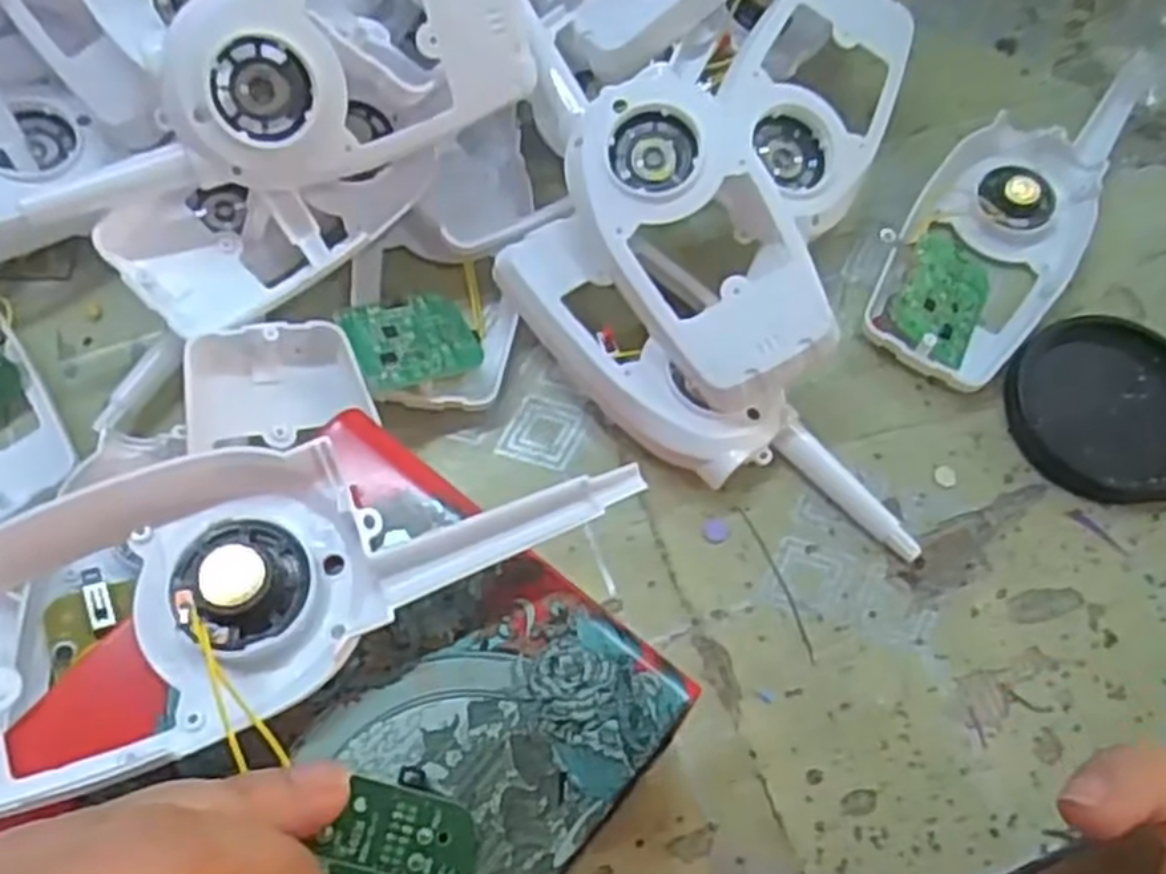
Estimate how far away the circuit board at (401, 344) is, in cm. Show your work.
Endpoints: (355, 356), (479, 335)
Actual size ≈ 4.2 cm
Size in the image = √((479 − 355)² + (356 − 335)²) = 126 px
Focal length ≈ 960 px
Depth = focal length × actual size / size in the image = 960 × 4.2 / 126 = 32.0 cm
